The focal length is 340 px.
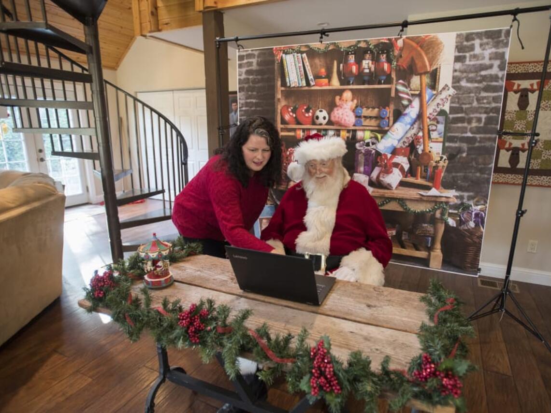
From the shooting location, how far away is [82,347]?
210 cm

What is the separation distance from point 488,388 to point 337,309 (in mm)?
1196

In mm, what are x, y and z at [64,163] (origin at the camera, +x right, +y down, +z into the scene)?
(-3355, -685, 5472)

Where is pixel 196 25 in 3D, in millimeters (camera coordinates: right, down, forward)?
(-694, -1605, 3026)

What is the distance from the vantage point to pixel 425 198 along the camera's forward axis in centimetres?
219

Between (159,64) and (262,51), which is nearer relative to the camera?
(262,51)

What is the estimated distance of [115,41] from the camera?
5275 millimetres

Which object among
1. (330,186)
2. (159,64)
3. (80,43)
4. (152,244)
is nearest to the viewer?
(152,244)

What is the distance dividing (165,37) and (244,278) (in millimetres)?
3169

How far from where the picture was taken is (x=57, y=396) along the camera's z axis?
1728mm

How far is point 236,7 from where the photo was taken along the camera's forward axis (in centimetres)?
275

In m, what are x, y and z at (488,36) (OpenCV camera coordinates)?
(1.20, -0.95, 1.89)

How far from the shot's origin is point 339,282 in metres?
1.40

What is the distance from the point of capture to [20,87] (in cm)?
483

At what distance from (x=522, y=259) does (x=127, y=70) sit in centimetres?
605

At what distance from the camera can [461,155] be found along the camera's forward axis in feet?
6.74

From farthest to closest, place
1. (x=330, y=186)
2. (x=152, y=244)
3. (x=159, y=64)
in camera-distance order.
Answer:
(x=159, y=64) > (x=330, y=186) > (x=152, y=244)

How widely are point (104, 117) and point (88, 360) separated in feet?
5.87

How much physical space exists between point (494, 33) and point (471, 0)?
79 cm

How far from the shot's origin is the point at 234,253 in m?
1.17

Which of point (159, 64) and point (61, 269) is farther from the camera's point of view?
point (159, 64)

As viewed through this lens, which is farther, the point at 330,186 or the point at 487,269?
the point at 487,269

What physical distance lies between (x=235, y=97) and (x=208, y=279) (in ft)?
9.93
